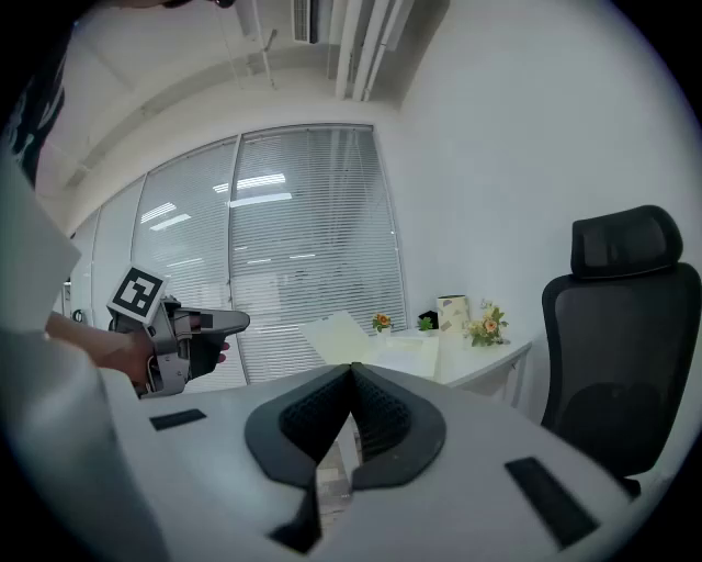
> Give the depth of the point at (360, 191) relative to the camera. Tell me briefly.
105.3 cm or so.
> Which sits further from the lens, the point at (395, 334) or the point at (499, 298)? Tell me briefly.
I think the point at (395, 334).
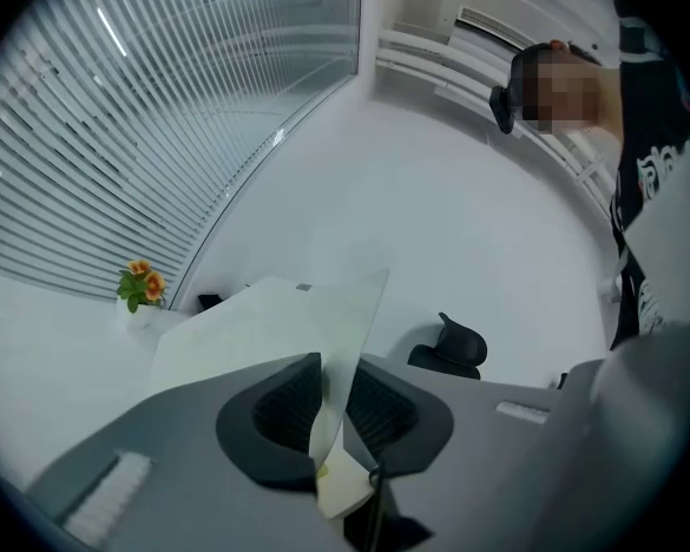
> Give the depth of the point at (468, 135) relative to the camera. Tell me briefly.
104.3 cm or so.
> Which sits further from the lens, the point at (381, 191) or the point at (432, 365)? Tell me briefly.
I think the point at (381, 191).
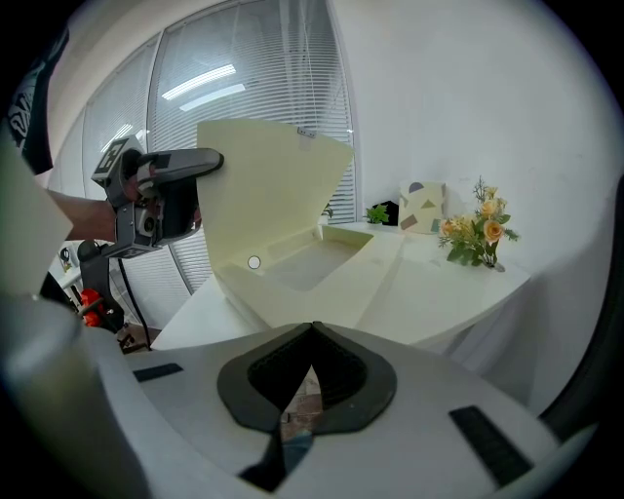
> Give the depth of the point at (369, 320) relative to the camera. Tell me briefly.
18.0 cm or so.
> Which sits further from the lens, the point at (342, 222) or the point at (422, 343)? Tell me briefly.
I think the point at (342, 222).
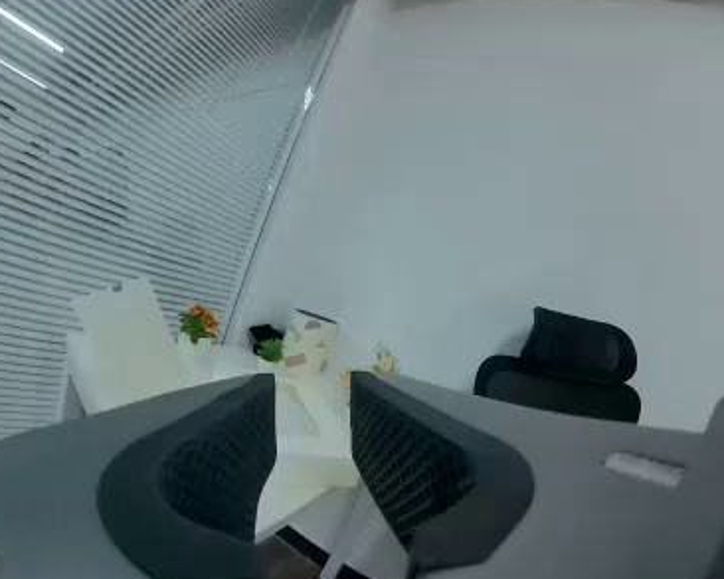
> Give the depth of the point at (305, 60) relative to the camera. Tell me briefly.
91.3 cm or so.
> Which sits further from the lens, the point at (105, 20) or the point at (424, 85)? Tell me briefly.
I think the point at (424, 85).
